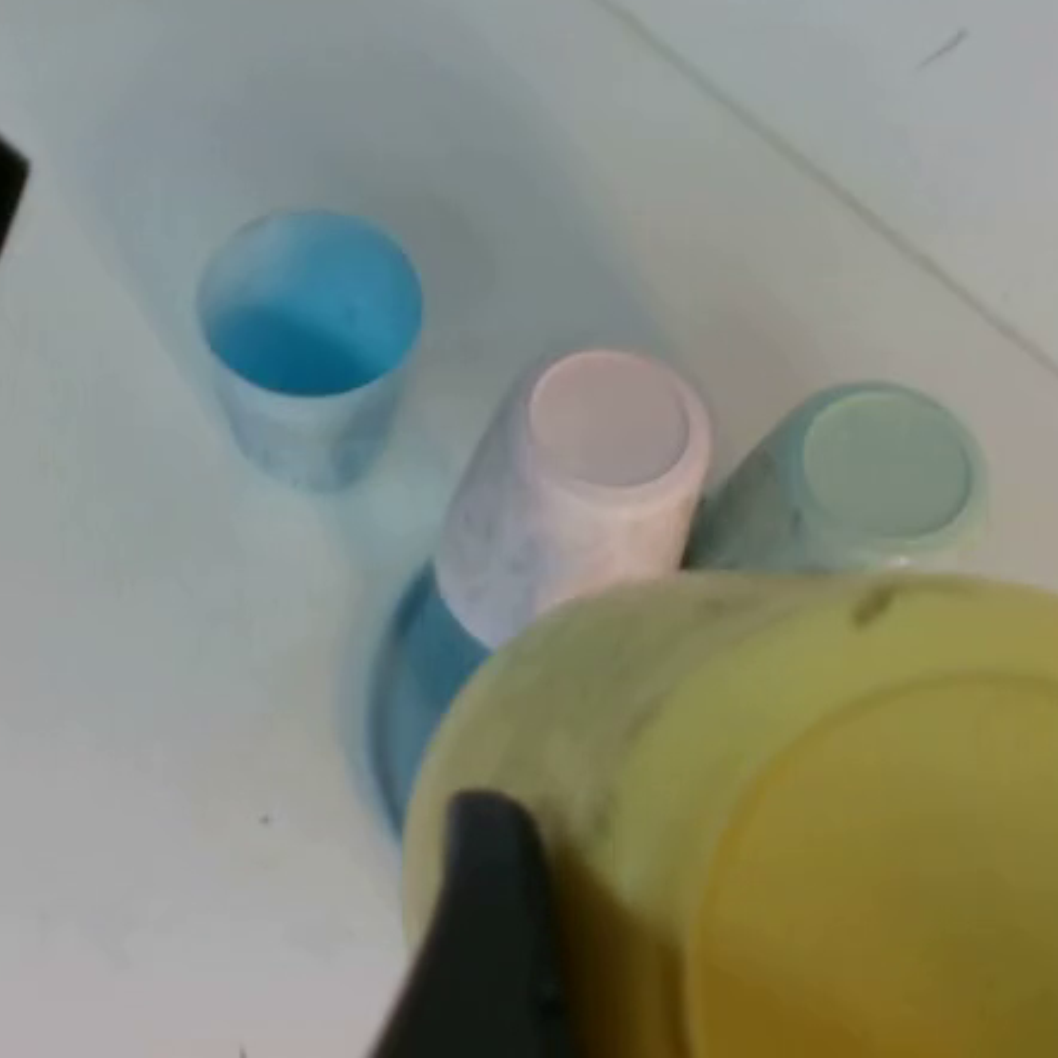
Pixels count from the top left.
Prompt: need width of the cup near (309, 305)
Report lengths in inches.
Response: 2.9 inches.

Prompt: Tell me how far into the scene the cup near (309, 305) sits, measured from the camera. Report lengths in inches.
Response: 21.2 inches.

